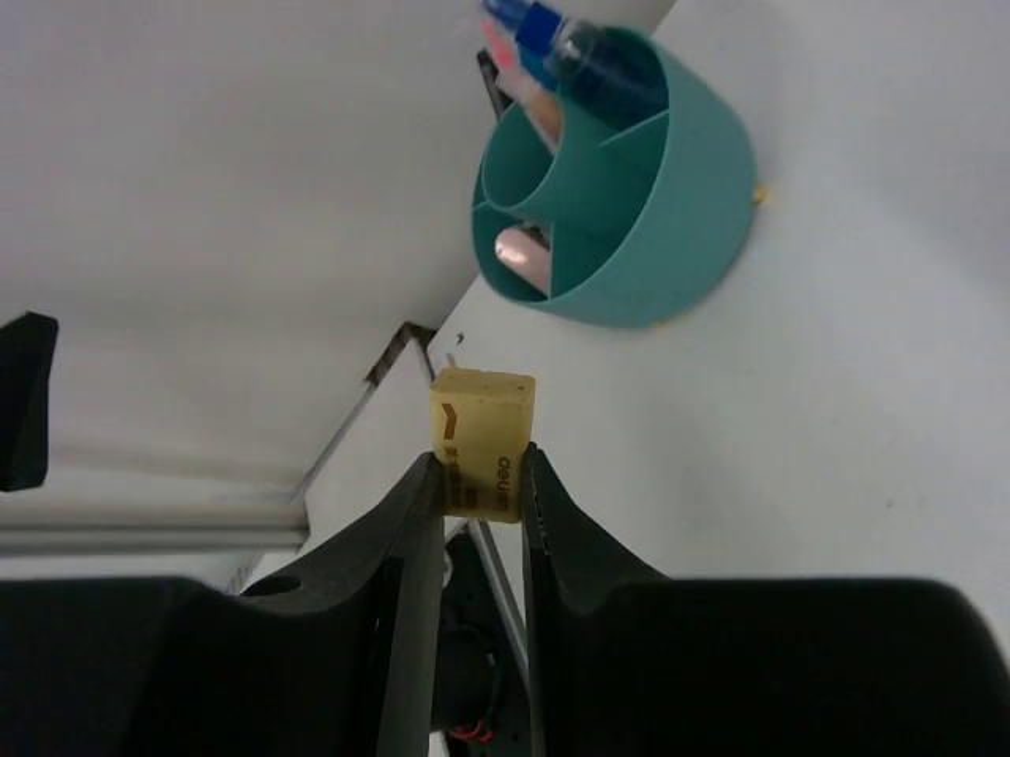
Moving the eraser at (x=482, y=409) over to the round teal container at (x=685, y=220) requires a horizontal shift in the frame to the right.
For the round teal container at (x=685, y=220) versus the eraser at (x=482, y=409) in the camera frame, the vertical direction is up.
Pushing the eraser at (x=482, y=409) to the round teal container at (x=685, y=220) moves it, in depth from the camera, farther
